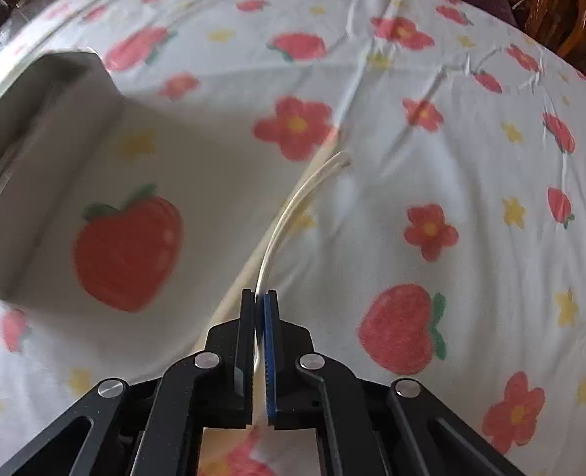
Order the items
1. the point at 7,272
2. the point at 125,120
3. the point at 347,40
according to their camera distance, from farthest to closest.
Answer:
the point at 347,40 → the point at 125,120 → the point at 7,272

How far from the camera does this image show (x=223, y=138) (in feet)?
0.641

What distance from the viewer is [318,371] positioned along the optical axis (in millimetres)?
77

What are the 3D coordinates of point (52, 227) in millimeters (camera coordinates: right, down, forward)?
(-172, -6, 172)

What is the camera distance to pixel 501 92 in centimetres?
22.2

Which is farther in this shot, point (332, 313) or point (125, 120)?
point (125, 120)

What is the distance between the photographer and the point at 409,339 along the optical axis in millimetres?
150

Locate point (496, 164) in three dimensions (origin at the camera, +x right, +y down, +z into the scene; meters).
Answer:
(0.157, -0.053, 0.191)

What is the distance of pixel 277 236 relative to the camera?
168mm

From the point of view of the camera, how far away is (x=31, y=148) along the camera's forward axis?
13.6 cm

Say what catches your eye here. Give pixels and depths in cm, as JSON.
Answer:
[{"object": "tray", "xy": [61, 148], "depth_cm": 16.3}]

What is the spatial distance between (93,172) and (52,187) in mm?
34

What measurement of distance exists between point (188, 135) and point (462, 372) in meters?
0.232

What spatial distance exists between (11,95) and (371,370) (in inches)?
14.31

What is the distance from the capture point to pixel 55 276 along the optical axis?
0.159 meters

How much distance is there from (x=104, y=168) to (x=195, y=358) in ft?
0.581

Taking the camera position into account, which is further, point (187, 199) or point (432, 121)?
point (432, 121)

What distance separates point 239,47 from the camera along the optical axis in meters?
0.233
